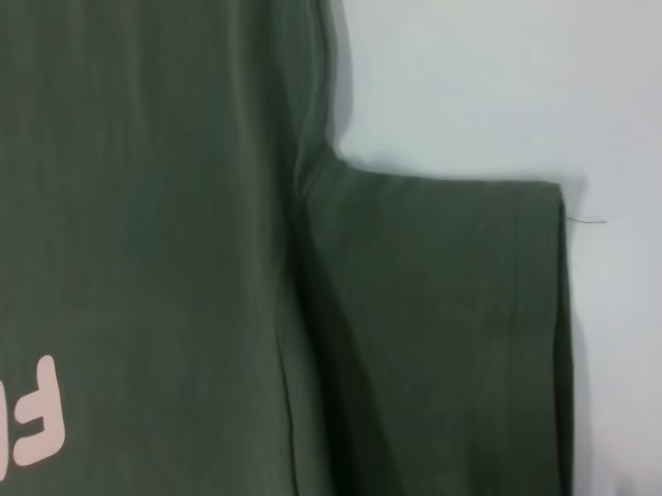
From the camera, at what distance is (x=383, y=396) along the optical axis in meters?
0.226

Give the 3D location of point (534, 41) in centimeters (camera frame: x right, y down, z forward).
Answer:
(7.0, -7.5, 22.6)

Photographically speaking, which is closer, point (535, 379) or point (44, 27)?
point (535, 379)

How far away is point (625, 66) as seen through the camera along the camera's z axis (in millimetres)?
210

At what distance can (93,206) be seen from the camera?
309 millimetres

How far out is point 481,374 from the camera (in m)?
0.212

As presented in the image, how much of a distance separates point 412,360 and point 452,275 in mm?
34

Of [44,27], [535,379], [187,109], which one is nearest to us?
[535,379]

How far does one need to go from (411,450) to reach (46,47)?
0.955 feet

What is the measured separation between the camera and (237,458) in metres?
0.247

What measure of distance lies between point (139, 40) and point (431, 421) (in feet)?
0.763

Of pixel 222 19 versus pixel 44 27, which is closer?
pixel 222 19

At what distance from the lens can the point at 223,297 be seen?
0.264 metres

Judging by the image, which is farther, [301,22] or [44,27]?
[44,27]

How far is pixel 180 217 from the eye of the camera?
282 millimetres

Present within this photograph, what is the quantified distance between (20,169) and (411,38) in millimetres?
222

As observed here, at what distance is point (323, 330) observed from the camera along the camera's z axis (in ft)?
0.788

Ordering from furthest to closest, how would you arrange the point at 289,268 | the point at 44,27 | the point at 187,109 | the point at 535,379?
the point at 44,27 > the point at 187,109 > the point at 289,268 > the point at 535,379

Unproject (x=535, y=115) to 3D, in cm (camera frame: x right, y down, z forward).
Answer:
(6.9, -4.7, 22.1)

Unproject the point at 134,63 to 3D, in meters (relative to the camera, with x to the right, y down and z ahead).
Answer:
(-0.100, -0.093, 0.314)

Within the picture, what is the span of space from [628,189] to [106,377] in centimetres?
22.7

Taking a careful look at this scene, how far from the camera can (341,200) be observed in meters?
0.247

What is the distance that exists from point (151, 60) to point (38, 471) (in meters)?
0.202
